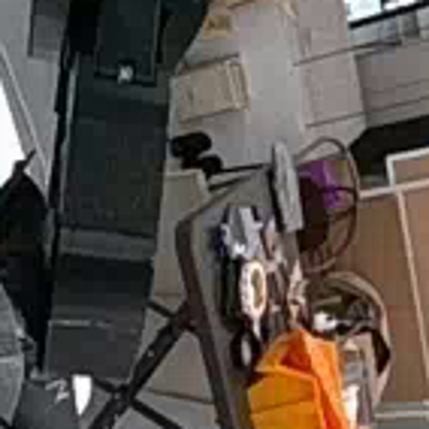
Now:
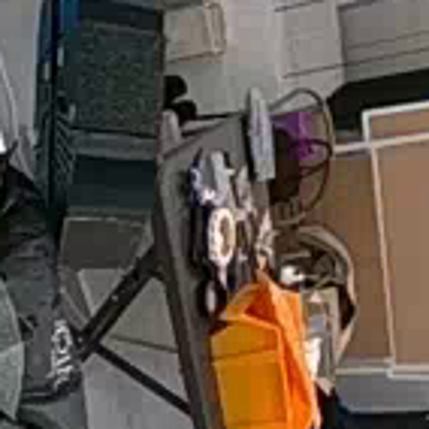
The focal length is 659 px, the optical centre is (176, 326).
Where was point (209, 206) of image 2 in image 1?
[240, 260]
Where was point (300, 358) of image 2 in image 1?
[338, 406]
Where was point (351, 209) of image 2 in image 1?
[381, 253]
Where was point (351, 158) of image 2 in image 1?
[378, 203]
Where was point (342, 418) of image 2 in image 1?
out of view
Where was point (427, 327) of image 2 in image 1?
out of view
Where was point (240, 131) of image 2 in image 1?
[266, 184]
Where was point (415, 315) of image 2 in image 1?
out of view
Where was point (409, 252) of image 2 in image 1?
out of view
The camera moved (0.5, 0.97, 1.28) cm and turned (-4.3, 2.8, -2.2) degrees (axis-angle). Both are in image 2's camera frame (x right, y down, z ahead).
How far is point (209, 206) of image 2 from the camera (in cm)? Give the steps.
In image 1: (240, 260)
Lens distortion: small
Corrected for the turn = (240, 260) rotated by (4.3, -2.8, 2.2) degrees = (212, 212)
Parallax in y = 212 - 206 = 6 px, too small to triangulate
Depth ~ 133.1 cm
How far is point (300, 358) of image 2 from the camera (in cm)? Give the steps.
In image 1: (338, 406)
Lens distortion: small
Corrected for the turn = (338, 406) rotated by (4.3, -2.8, 2.2) degrees = (301, 361)
Parallax in y = 361 - 358 = 3 px, too small to triangulate
Depth ~ 133.7 cm
